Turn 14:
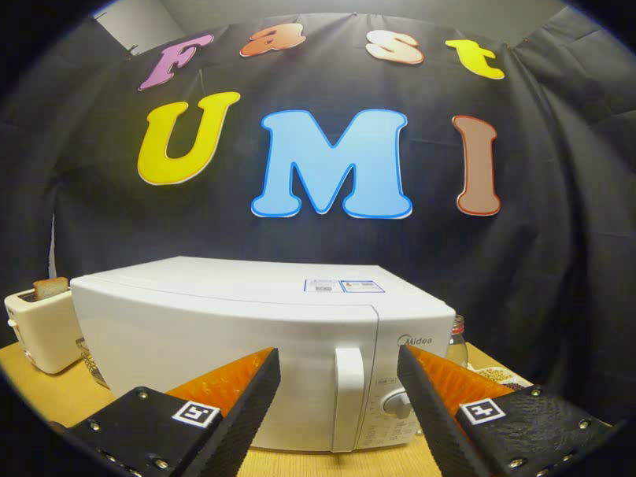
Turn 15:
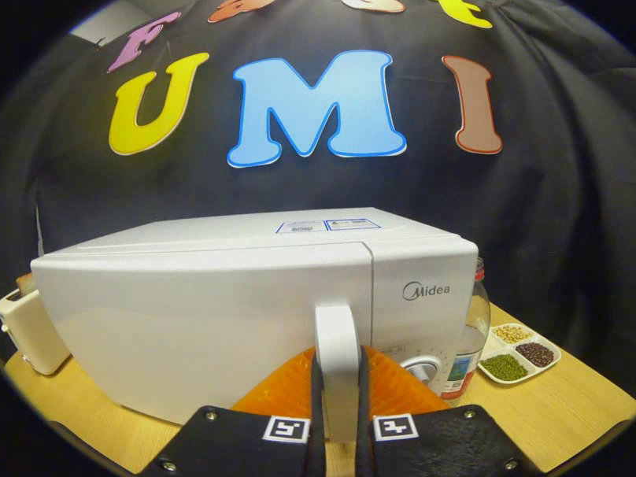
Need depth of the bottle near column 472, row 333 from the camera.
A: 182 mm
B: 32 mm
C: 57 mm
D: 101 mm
A
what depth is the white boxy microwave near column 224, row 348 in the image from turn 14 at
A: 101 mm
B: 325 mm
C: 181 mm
C
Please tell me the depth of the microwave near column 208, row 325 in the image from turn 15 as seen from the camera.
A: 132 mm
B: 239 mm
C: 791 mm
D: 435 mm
A
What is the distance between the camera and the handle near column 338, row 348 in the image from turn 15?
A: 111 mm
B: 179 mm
A
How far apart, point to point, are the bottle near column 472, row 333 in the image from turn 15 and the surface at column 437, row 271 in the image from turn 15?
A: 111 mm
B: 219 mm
A
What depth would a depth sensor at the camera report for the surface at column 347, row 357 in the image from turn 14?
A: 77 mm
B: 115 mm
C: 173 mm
C
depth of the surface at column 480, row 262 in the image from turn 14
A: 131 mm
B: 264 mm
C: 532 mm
C
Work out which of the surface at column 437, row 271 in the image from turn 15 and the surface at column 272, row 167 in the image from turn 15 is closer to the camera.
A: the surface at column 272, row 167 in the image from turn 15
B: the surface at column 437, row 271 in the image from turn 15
B
